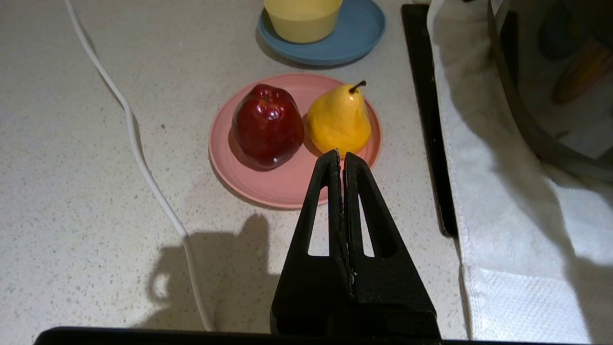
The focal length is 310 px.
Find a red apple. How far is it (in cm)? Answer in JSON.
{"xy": [267, 126], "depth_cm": 29.9}
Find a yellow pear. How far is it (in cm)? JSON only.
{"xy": [339, 120], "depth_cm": 31.3}
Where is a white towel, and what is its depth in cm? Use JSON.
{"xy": [498, 230], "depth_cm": 31.3}
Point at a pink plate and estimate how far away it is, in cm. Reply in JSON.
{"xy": [283, 184], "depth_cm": 34.8}
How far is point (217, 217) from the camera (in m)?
0.336
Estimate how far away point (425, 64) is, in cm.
45.6
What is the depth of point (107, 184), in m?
0.359
